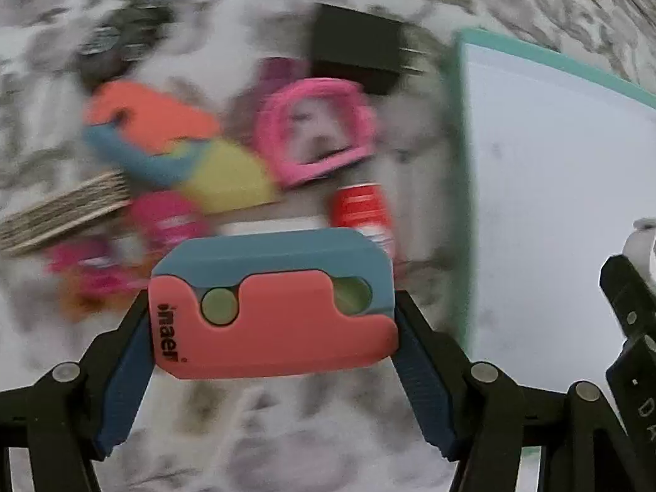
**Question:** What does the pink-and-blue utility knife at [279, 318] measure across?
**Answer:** 4.1 cm

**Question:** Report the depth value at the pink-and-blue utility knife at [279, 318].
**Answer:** 9.9 cm

